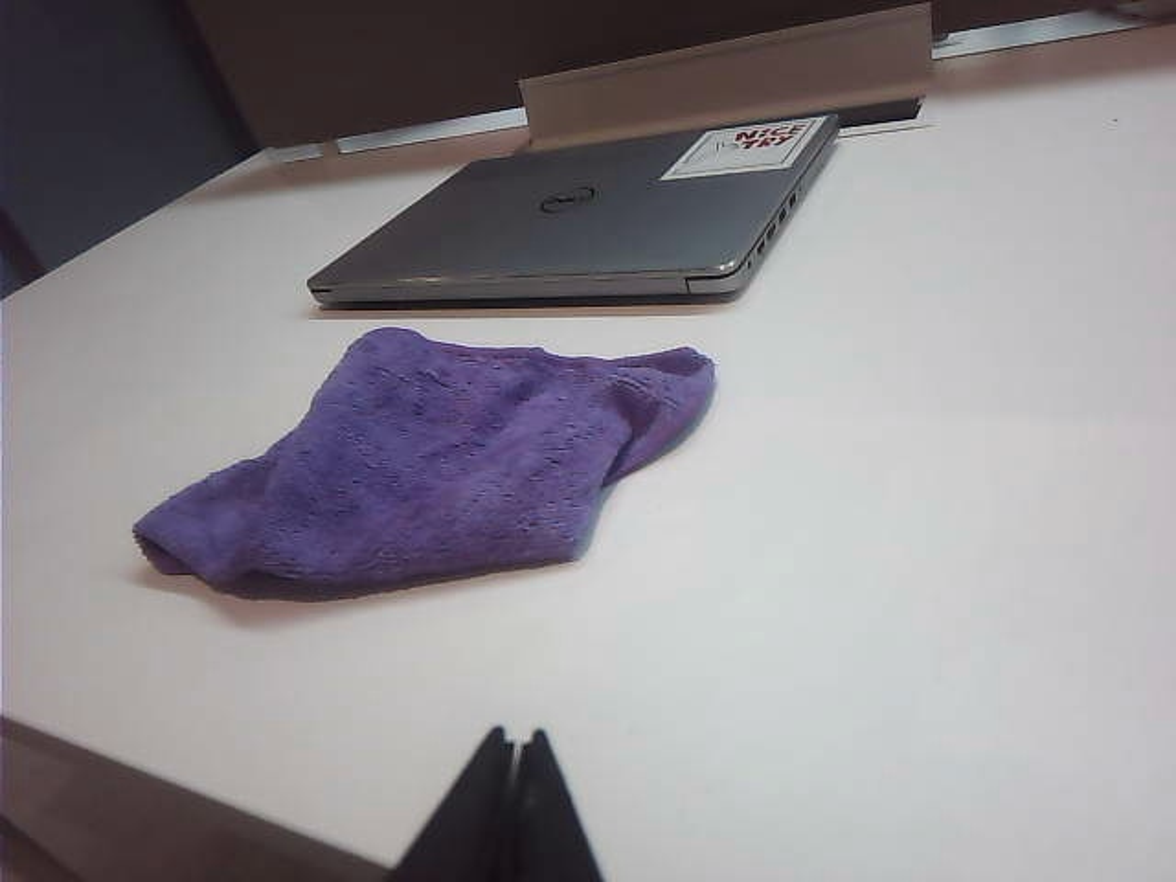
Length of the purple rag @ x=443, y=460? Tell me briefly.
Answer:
Measured end to end, the purple rag @ x=443, y=460 is approximately 24.1 cm.
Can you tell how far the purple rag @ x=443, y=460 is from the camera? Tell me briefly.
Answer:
Seen from the camera, the purple rag @ x=443, y=460 lies at a depth of 36.9 cm.
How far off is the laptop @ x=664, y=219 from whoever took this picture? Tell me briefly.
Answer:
Along the camera's viewing axis, the laptop @ x=664, y=219 is 50.7 cm out.
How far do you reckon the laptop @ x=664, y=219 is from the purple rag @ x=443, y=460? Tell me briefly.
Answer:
The laptop @ x=664, y=219 and the purple rag @ x=443, y=460 sit about 22.6 cm from each other.
